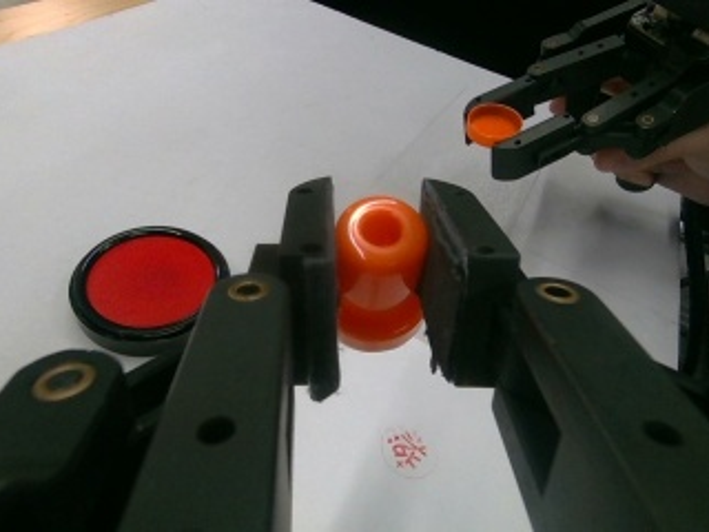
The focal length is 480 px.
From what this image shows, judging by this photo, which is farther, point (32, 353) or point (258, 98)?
point (258, 98)

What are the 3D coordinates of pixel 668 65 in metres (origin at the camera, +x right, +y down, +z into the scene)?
(0.148, -0.094, 0.228)

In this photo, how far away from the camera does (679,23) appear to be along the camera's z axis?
0.765 feet

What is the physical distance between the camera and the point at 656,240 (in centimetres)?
33.9

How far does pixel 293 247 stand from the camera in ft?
0.264

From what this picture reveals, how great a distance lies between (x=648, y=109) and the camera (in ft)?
0.717

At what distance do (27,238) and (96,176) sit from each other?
0.057 meters

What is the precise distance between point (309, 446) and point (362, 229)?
0.123 m

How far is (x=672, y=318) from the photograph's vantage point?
28.6 centimetres

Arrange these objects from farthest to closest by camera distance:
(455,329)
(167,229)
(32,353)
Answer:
(167,229), (32,353), (455,329)

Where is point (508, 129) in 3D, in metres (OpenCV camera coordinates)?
(0.076, -0.067, 0.239)

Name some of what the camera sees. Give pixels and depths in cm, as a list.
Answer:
- orange stamp (382,271): 9.5 cm
- flat orange cap (492,123): 24.2 cm

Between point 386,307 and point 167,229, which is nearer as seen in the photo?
point 386,307

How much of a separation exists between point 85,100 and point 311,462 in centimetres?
28.4

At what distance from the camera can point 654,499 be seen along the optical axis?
0.142 feet

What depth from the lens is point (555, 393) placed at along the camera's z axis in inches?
2.43

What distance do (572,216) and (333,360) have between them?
0.303m

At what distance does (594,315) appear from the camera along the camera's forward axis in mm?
70
